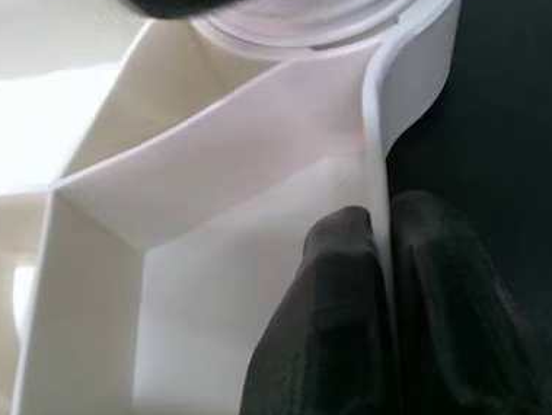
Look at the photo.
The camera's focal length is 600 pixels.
What's the camera's distance to pixel x=257, y=207? Answer in a sentence. -> Pixel x=257, y=207 lies at roughly 0.143 meters from the camera.
Figure out whether pixel x=133, y=261 or pixel x=270, y=370 is nearer the camera. Answer in a sentence. -> Of pixel x=270, y=370 and pixel x=133, y=261, nearest the camera position is pixel x=270, y=370.
Where along the depth axis is pixel x=426, y=259, counting from the camera? Answer in a sentence. -> In this image, the depth of pixel x=426, y=259 is roughly 0.071 meters.
From the camera's point of view, is pixel x=251, y=176 more than 0.2 meters away? -> No
From this vantage point, how far off is pixel x=139, y=268? Answer in a sentence. -> The camera is separated from pixel x=139, y=268 by 0.148 meters.
What's the z-distance of pixel x=131, y=74 from the camera? Answer in a sentence. -> The range from the camera to pixel x=131, y=74 is 0.149 meters.
